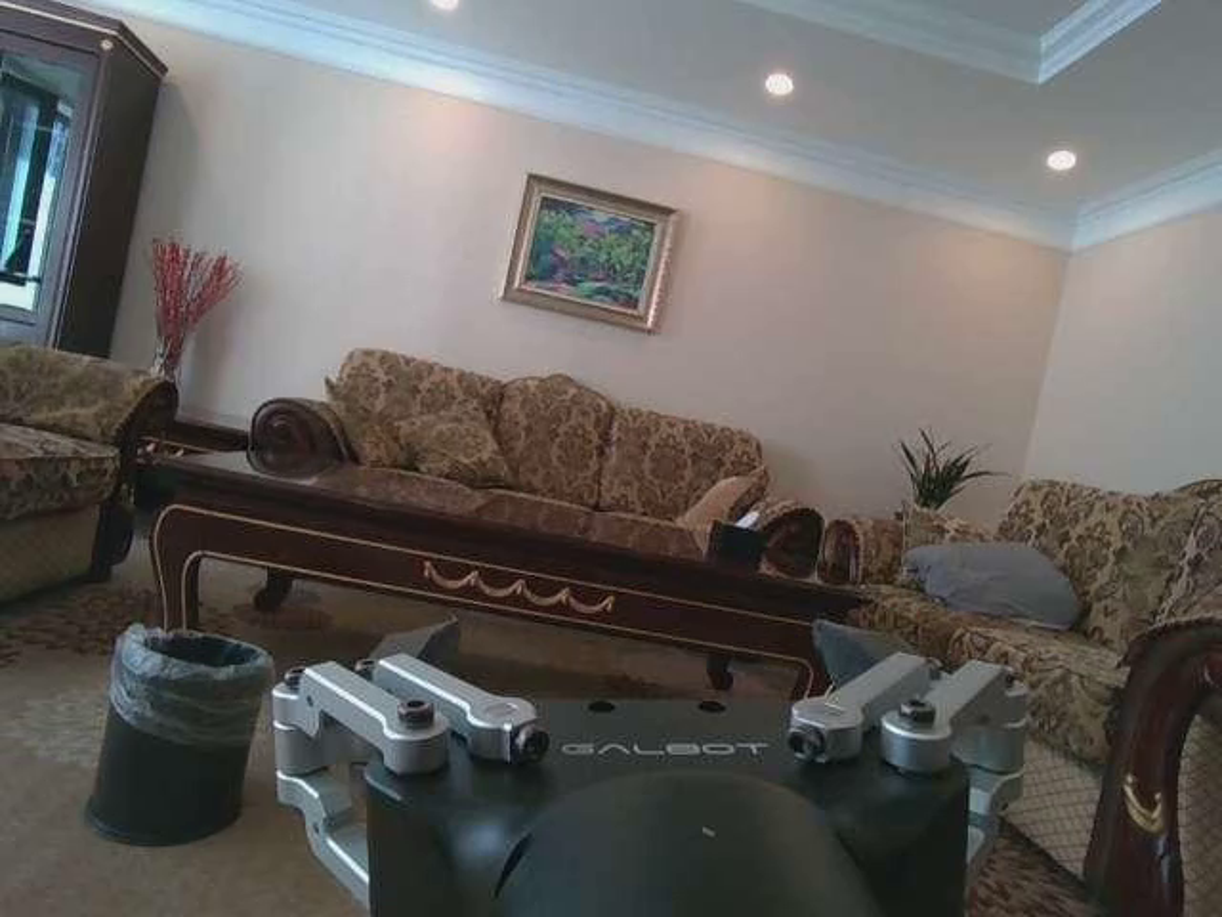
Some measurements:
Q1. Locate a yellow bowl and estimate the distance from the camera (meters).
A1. no yellow bowl visible

Q2. Where in the image can you see the bin?
A2. column 176, row 732

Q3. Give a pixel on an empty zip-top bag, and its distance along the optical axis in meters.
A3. no empty zip-top bag visible

